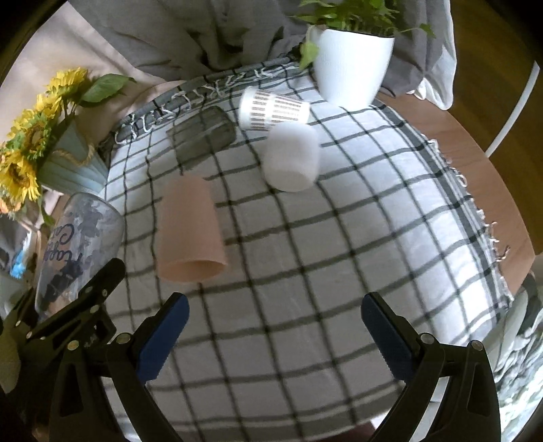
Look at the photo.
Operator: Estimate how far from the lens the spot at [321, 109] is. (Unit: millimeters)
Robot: 315
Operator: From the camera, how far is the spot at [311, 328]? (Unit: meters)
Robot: 0.197
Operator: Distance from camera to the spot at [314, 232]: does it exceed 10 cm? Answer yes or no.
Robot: yes
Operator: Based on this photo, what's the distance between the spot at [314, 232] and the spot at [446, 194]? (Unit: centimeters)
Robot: 21.7
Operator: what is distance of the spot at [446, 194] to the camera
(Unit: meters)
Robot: 0.227
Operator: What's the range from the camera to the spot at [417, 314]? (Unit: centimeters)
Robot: 18.2
